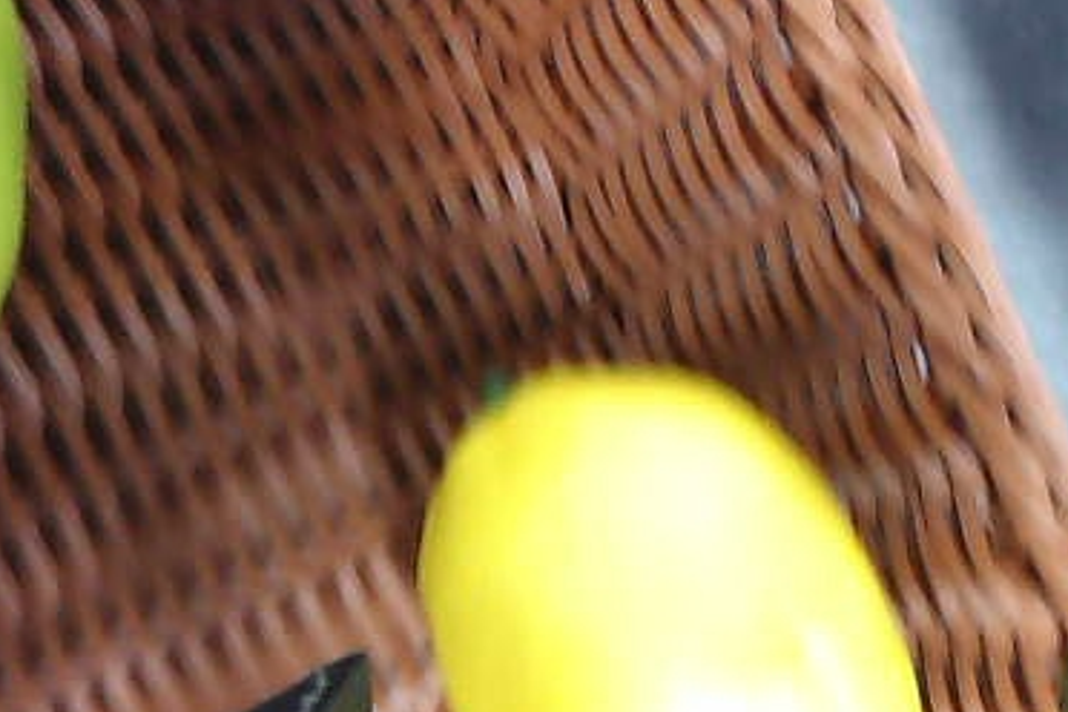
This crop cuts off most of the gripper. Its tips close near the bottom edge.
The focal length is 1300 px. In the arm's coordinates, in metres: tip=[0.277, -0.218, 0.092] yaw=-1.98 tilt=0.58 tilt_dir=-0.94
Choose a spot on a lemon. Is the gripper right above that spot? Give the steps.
Lemon: at (676, 653)
Where the gripper would land: (668, 682)
Error right in the picture ≈ 0.001 m
Error up in the picture ≈ 0.003 m
Picture right, in the arm's axes = (cos(yaw), sin(yaw)) = (cos(-1.98), sin(-1.98)) = (-0.398, -0.917)
Picture up, in the arm's axes = (-sin(yaw), cos(yaw)) = (0.917, -0.398)
Move = error right * picture right + error up * picture up = 0.001 * (-0.398, -0.917) + 0.003 * (0.917, -0.398) = (0.002, -0.002) m
New position = tip + move = (0.277, -0.218) + (0.002, -0.002) = (0.279, -0.220) m
Distance to move = sqrt(0.002^2 + (-0.002)^2) = 0.003 m
Lined up (within 0.02 m)? 0.003 < 0.02, so yes
